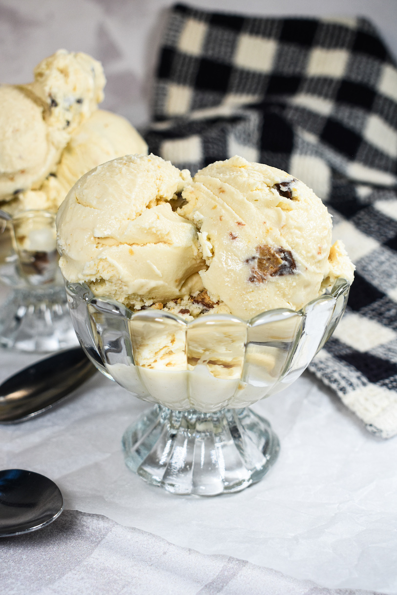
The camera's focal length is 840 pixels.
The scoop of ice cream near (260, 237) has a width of 5 cm.
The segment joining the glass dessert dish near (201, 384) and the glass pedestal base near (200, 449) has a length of 5 cm.
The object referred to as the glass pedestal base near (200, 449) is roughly 6 cm long.
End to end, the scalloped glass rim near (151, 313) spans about 9 cm.
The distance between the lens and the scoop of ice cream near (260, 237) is 30 cm.
